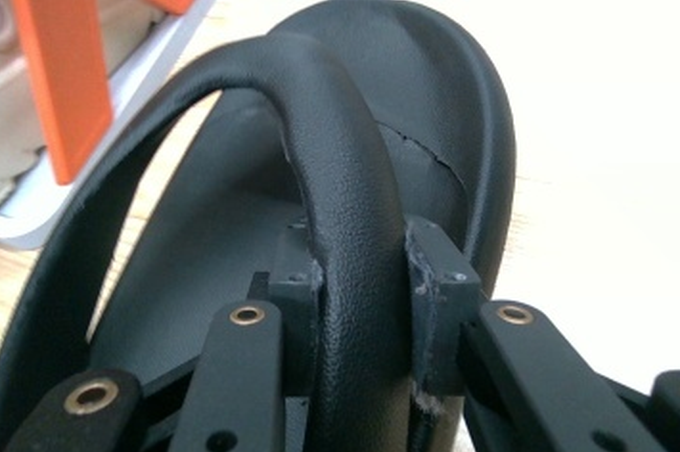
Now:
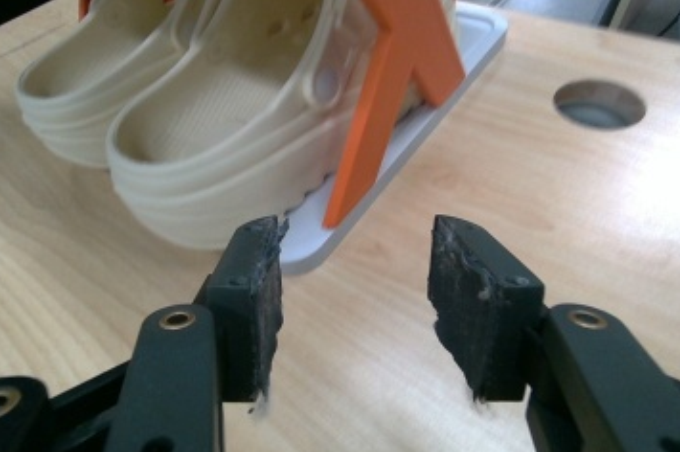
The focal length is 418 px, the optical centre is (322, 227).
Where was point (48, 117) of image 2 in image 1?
out of view
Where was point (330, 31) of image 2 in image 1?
out of view
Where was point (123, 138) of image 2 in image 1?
out of view
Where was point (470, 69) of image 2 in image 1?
out of view
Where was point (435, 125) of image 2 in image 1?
[190, 35]
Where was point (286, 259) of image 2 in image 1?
[22, 230]
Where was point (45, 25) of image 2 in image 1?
out of view
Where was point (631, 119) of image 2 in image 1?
out of view
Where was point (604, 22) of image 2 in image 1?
out of view
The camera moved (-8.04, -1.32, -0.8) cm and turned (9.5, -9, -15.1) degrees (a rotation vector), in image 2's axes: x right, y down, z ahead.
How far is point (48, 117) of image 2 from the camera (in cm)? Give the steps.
Same point in image 1: out of view, so can't triangulate
Estimated depth ≈ 22.2 cm
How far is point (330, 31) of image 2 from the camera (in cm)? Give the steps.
Same point in image 1: out of view, so can't triangulate
Estimated depth ≈ 18.1 cm
